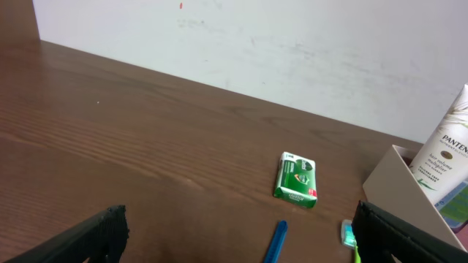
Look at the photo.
<question>For an arm entering from the right edge of the camera's view, which of the tube or the soap bar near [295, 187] is first in line? Format: JSON</question>
<answer>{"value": "the tube"}</answer>
<question>Could the gripper sweep through the whole right half of the photo and hit the tube? Format: JSON</question>
<answer>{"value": "yes"}</answer>
